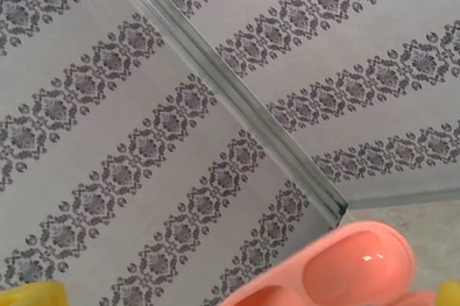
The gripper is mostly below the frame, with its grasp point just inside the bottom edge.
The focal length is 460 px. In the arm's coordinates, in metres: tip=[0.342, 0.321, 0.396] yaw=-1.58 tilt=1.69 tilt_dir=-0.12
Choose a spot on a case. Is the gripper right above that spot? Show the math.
Case: at (331, 300)
Going straight down, the gripper lands: below the image
Gap right in the image ≈ 0.006 m
Gap up in the image ≈ 0.023 m
Image right, in the arm's axes = (cos(yaw), sin(yaw)) = (cos(-1.58), sin(-1.58)) = (-0.009, -1.000)
Image up, in the arm's axes = (-sin(yaw), cos(yaw)) = (1.000, -0.009)
Move = gap right × image right + gap up × image up = 0.006 × (-0.009, -1.000) + 0.023 × (1.000, -0.009) = (0.023, -0.006) m
New position = tip + move = (0.342, 0.321) + (0.023, -0.006) = (0.365, 0.315) m
Length of the move = √(0.023² + (-0.006)²) = 0.024 m
Lined up (within 0.02 m)? 0.024 ≥ 0.02, so no
